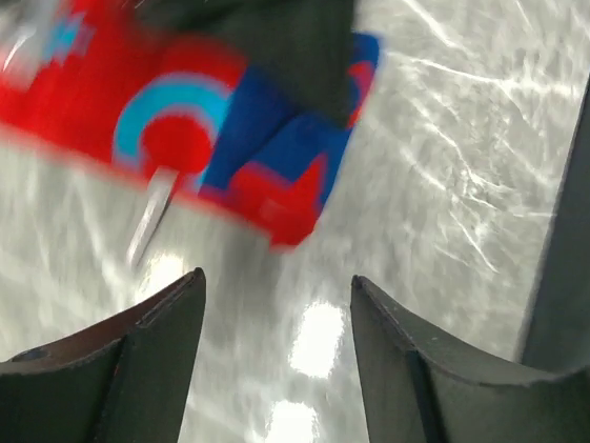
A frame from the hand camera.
Estimate the distance from the camera to point (268, 46). Spell it out.
One hundred eighty-five millimetres
Could you estimate how far point (61, 82) is from the camera? Spell it out.
Two hundred thirty-eight millimetres
For my depth test, please say which of point (174, 428) and point (222, 304) is the farther object.
Point (222, 304)
Of the two, point (284, 34) and point (95, 92), which is closest to the camera?
Point (284, 34)
How much distance separates the camera from point (159, 172)? Spell it out.
Two hundred thirty-nine millimetres
Report the point-to-point distance between point (284, 34) and point (222, 304). Spell it out.
One hundred fifty-two millimetres
